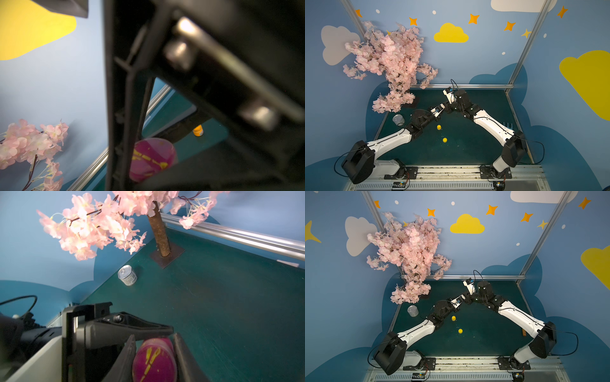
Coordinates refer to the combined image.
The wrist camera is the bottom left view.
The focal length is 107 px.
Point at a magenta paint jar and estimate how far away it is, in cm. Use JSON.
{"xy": [154, 361], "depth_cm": 6.1}
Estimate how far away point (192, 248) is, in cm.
52.6
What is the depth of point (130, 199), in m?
0.269
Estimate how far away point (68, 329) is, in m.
0.106
